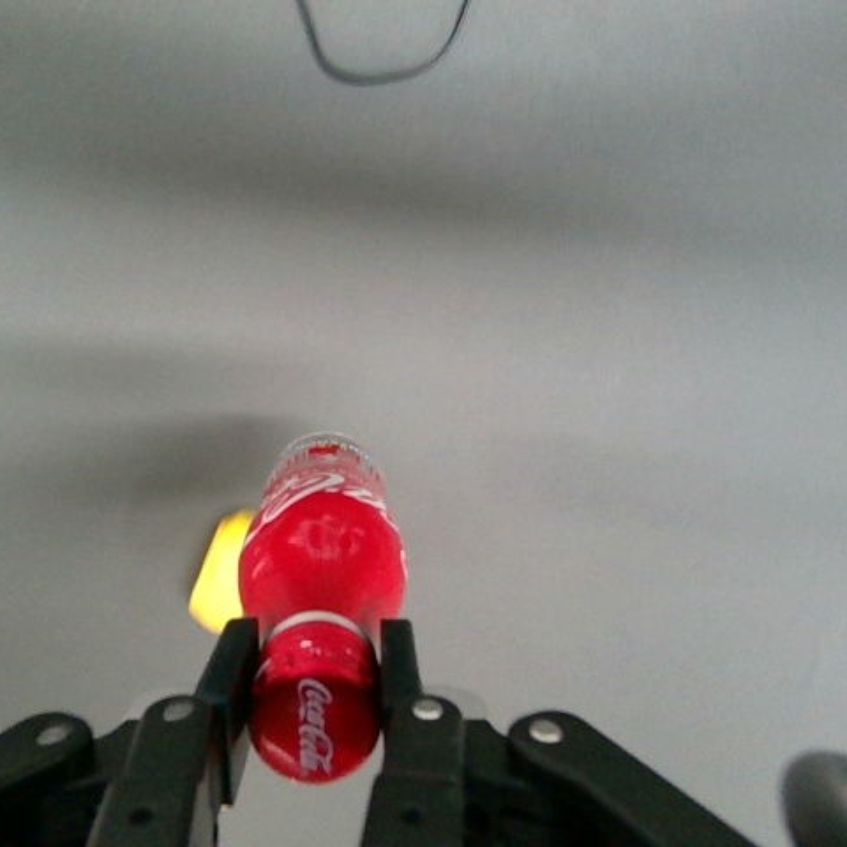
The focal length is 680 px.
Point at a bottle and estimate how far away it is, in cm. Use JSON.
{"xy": [322, 563], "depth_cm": 16.4}
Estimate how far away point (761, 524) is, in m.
0.512
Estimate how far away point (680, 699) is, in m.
0.548
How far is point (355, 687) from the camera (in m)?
0.127
